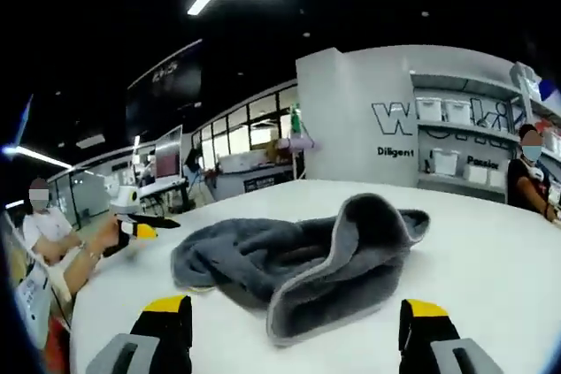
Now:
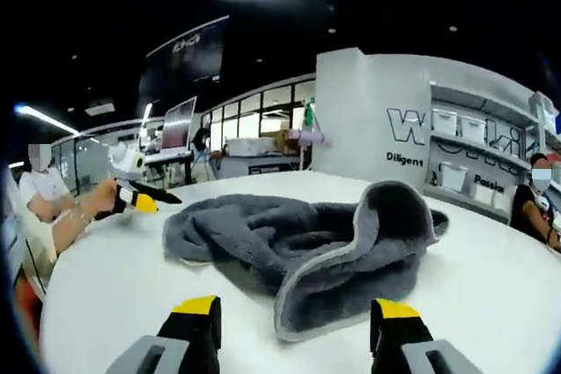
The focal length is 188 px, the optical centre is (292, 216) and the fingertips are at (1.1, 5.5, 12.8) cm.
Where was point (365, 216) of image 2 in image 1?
[342, 230]
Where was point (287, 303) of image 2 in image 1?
[277, 315]
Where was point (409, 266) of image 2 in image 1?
[391, 268]
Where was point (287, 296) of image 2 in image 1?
[274, 310]
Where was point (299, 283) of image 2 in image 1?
[285, 298]
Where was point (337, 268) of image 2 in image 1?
[320, 280]
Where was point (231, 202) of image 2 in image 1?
[227, 227]
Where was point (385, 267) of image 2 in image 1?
[366, 273]
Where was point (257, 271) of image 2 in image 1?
[252, 291]
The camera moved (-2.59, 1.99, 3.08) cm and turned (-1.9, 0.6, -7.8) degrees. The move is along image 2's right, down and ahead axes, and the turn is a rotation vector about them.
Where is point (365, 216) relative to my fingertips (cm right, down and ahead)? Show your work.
Same point in image 1: (342, 230)
Lens distortion: too large to triangulate
Estimated depth ≈ 21.9 cm
Right of the camera ≈ 9.0 cm
Down from the camera ≈ 0.0 cm
Offset = (right, down, depth) − fingertips = (9.0, 0.0, 21.9) − (1.1, 5.5, 12.8) = (7.9, -5.5, 9.1) cm
Would closing now pinch that exact spot? no
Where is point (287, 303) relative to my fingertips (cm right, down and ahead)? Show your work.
Same point in image 1: (277, 315)
Lens distortion: too large to triangulate
Estimated depth ≈ 15.4 cm
Right of the camera ≈ -0.4 cm
Down from the camera ≈ 7.7 cm
Offset = (right, down, depth) − fingertips = (-0.4, 7.7, 15.4) − (1.1, 5.5, 12.8) = (-1.5, 2.2, 2.6) cm
Would closing now pinch that exact spot? no
